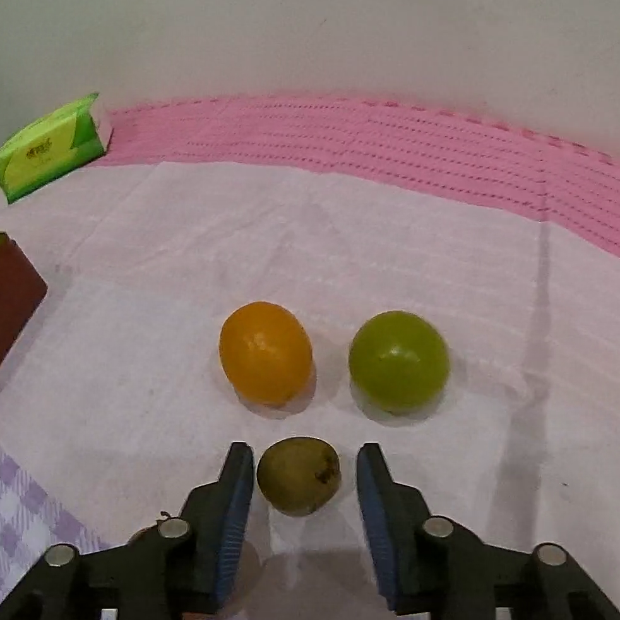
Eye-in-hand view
the green tomato physical width (centimetres): 4
the green tomato depth from viewpoint (centimetres): 12
the green tomato at x=399, y=359–the dark wrinkled fruit at x=297, y=470 distance (centimetres): 5
